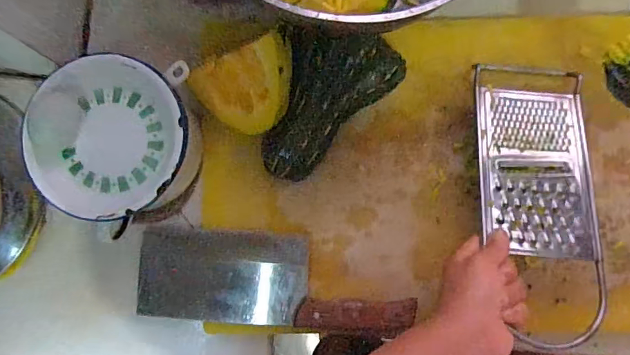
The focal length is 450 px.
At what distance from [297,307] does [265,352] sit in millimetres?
69

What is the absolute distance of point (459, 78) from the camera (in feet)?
1.670

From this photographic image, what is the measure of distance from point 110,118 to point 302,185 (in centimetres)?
20.1

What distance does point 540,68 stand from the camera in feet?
1.655

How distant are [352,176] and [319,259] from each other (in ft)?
0.314

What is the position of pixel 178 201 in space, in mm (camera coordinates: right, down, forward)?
(-151, 27, 500)

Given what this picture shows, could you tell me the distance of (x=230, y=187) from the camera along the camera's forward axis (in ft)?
1.628

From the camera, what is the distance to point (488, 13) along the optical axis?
0.535m

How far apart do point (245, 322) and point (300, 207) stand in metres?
0.139

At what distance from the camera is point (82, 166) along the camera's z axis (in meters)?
0.432

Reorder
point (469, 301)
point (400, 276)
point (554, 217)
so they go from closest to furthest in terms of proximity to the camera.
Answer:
point (469, 301) → point (554, 217) → point (400, 276)

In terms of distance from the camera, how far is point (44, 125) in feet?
1.382

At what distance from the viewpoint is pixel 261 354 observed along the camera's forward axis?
0.492 m

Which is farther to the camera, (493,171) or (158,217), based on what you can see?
(158,217)

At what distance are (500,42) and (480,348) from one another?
34.6 cm

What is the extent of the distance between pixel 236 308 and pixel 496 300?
0.268 metres

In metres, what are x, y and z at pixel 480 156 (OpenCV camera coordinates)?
(0.166, -0.020, 0.454)

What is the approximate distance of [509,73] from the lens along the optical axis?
0.505 m

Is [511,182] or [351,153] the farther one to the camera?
[351,153]

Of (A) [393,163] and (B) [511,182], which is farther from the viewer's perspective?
(A) [393,163]

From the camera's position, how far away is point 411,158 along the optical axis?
50.0 centimetres

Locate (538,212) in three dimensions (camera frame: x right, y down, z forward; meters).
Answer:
(0.215, 0.034, 0.434)

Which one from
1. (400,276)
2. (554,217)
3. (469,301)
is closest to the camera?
(469,301)
